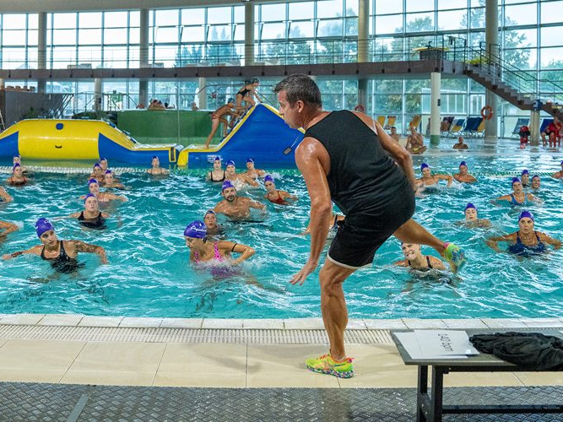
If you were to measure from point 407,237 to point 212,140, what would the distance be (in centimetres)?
1923

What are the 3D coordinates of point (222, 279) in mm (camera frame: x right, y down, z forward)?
(-546, 635, 6912)

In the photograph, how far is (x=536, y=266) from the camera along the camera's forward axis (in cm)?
761

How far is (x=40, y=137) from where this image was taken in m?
17.3

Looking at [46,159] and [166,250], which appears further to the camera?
[46,159]

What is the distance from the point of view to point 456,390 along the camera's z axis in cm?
326

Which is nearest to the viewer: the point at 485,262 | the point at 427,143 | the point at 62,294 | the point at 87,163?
the point at 62,294

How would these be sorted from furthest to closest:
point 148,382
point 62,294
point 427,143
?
point 427,143 → point 62,294 → point 148,382

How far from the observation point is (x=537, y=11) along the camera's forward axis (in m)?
28.3

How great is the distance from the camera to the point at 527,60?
28.9m

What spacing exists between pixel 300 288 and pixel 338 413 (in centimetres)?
383

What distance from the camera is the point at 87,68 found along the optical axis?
29.2 m

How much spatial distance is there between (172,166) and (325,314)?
13322 mm

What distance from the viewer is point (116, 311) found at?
6.14 m

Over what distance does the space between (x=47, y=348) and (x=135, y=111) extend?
64.8 feet

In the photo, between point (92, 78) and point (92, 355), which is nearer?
point (92, 355)

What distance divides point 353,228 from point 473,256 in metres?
5.08

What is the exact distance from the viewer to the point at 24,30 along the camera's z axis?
35210 mm

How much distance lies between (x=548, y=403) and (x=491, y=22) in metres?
27.2

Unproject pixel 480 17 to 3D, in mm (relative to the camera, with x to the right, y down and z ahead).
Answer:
(7836, -7623, 29695)

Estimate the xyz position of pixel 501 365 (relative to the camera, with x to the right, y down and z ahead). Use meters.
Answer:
(0.79, 0.56, 2.71)

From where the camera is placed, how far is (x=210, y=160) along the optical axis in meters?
16.3

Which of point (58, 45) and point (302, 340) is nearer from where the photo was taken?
point (302, 340)
